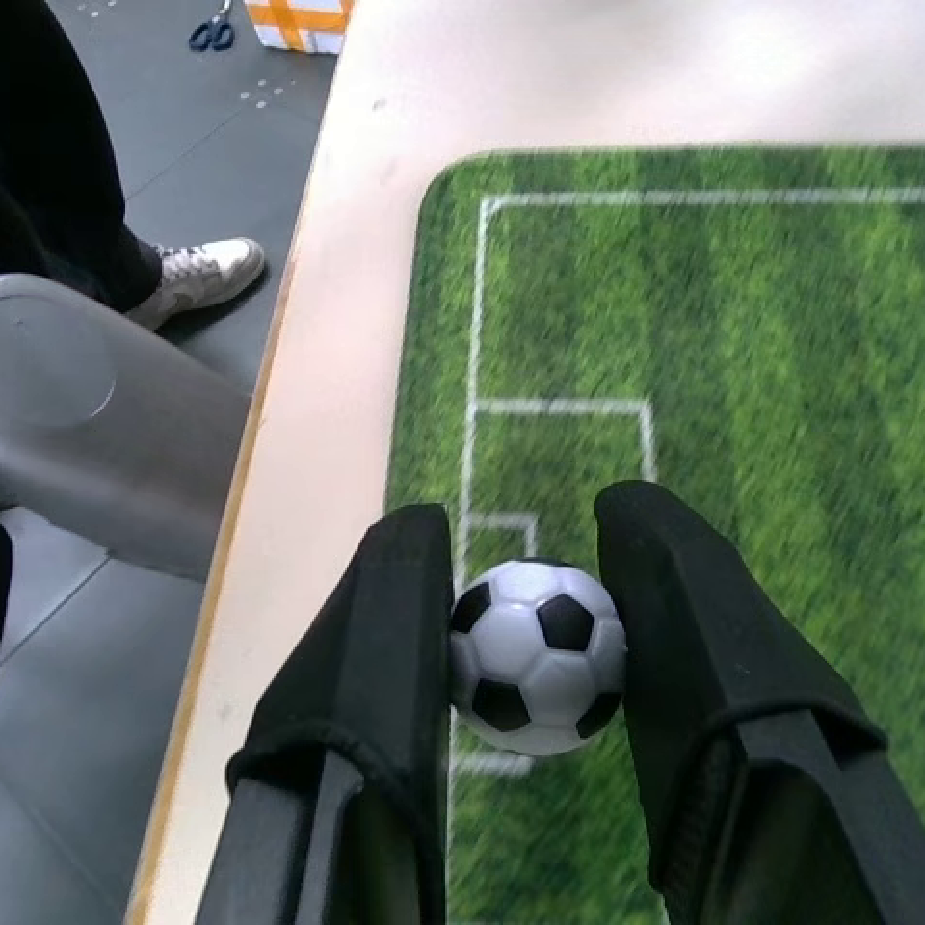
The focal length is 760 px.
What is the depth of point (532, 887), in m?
0.108
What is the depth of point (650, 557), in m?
0.079
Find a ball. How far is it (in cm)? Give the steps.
Position in the image: (536, 654)
Endpoints: (538, 559), (538, 756)
Size in pixels = 756 - 559 = 197 px
Actual size ~ 2.1 cm
Depth = focal length * actual size / size in pixels = 760 * 2.1 / 197 = 8.1 cm
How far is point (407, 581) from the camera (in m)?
0.075
